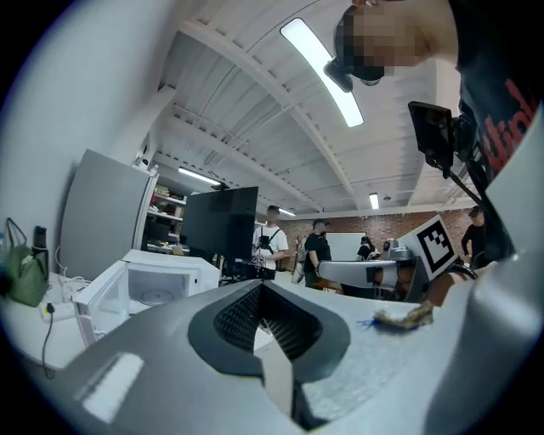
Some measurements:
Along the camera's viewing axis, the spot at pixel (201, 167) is 3.1 metres out.
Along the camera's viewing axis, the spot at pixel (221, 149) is 2.2 metres out.
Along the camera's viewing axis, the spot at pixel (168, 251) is 2.0 metres out.
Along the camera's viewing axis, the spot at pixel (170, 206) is 3.0 metres out.
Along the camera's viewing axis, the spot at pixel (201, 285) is 0.5 metres out.
